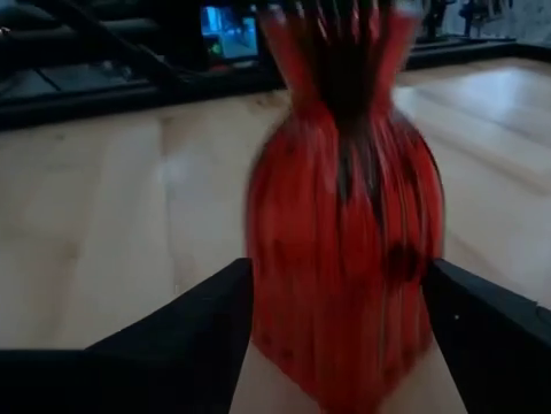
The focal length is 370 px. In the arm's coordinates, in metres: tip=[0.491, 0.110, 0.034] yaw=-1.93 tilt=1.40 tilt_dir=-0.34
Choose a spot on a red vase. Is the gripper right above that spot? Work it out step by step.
Red vase: pixel (346, 206)
Going straight down, the gripper lands at: (343, 272)
Offset right in the image ≈ 0.002 m
Offset up in the image ≈ -0.005 m (measured in the arm's xy plane; from this camera angle, the point appears above the landing spot)
Image right, in the arm's axes = (cos(yaw), sin(yaw)) = (cos(-1.93), sin(-1.93)) = (-0.352, -0.936)
Image up, in the arm's axes = (-sin(yaw), cos(yaw)) = (0.936, -0.352)
Move = offset right × image right + offset up × image up = 0.002 × (-0.352, -0.936) + (-0.005) × (0.936, -0.352) = (-0.005, 0.000) m
Target = tip + move = (0.491, 0.110) + (-0.005, 0.000) = (0.486, 0.110) m
Distance to move = √((-0.005)² + 0.000²) = 0.005 m
Lined up (within 0.02 m)? 0.005 < 0.02, so yes
